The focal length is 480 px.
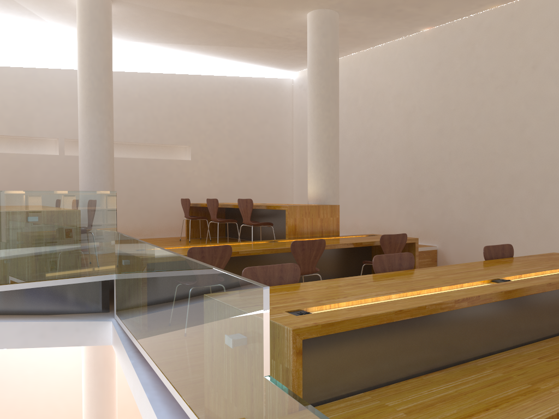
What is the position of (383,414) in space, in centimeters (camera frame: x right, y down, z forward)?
(38, 75, 177)

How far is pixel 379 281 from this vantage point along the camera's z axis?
108 inches

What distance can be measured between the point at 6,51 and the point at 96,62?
226 cm

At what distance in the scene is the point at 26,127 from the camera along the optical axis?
24.1ft

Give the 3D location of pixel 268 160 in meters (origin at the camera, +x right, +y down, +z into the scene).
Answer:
(-0.21, -0.97, 9.64)

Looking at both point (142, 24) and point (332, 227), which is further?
point (142, 24)

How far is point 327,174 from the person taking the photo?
6389 mm

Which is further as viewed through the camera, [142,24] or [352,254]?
[142,24]

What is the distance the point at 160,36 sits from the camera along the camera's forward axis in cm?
755

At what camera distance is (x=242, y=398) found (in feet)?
6.20

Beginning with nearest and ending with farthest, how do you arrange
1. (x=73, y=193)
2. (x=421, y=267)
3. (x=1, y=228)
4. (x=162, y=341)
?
(x=162, y=341) < (x=1, y=228) < (x=73, y=193) < (x=421, y=267)

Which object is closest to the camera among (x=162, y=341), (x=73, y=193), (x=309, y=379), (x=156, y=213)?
(x=309, y=379)

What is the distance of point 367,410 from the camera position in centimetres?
180

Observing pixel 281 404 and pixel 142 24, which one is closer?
pixel 281 404

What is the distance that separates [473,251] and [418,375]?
4.67 m

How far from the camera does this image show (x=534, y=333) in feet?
8.67

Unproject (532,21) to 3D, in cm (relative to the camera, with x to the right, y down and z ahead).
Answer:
(296, -220, 567)

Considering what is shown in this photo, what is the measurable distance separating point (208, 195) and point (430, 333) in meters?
7.11

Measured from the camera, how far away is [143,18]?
6.83 metres

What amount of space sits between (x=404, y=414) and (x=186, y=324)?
123cm

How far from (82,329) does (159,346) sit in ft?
5.31

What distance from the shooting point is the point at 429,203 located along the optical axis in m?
6.99

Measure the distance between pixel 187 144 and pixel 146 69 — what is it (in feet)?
4.79
